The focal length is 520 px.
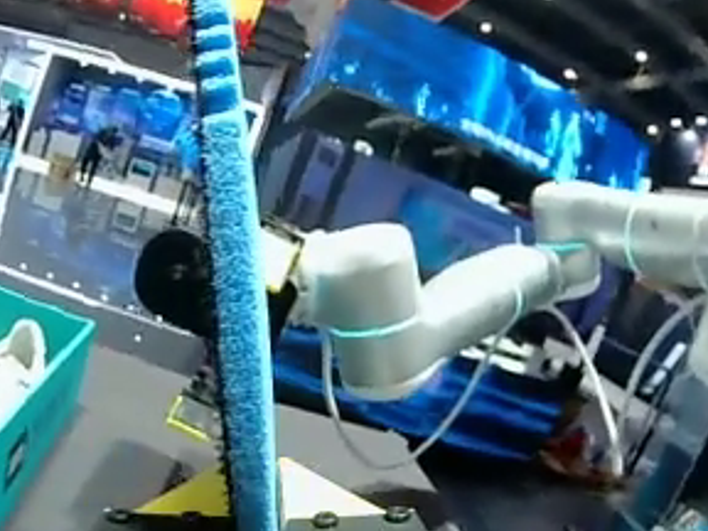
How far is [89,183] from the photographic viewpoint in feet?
17.535

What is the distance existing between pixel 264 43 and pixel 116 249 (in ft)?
9.822

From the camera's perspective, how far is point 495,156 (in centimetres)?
266.7

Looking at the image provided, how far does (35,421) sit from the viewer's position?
1.425ft

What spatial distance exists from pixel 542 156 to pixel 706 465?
1.973 meters

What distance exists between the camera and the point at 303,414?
984 mm

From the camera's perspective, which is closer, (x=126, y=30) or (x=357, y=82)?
(x=357, y=82)

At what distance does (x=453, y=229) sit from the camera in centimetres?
254.4

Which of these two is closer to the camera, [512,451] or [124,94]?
[512,451]

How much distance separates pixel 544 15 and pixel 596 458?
497.9 centimetres

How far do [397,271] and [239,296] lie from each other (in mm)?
425

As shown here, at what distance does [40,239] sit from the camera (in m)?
4.278

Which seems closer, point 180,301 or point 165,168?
point 180,301

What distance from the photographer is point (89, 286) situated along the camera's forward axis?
13.372 feet

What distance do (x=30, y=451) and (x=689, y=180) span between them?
24.770 feet

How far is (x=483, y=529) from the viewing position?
90.29 inches

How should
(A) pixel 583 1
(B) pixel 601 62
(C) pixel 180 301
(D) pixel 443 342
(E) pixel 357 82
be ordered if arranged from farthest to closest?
(B) pixel 601 62, (A) pixel 583 1, (E) pixel 357 82, (D) pixel 443 342, (C) pixel 180 301

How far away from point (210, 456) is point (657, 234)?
0.651m

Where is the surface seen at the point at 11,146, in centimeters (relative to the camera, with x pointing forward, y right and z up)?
(518.3, -408.7, 148.6)

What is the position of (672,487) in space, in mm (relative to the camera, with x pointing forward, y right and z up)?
(1918, 1509, -995)

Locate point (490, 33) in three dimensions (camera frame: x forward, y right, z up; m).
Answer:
(6.007, 1.802, 2.922)

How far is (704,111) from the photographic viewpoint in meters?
5.851

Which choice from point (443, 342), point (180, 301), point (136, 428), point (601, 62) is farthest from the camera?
point (601, 62)
